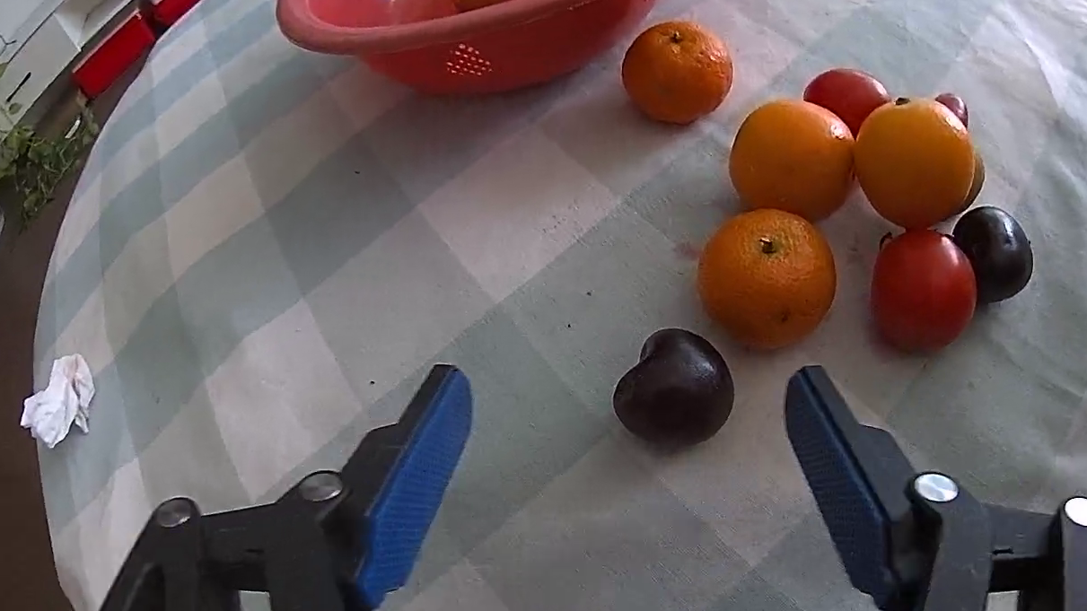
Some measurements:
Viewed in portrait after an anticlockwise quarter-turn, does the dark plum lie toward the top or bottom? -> top
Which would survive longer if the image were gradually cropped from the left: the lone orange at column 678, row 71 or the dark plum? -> the dark plum
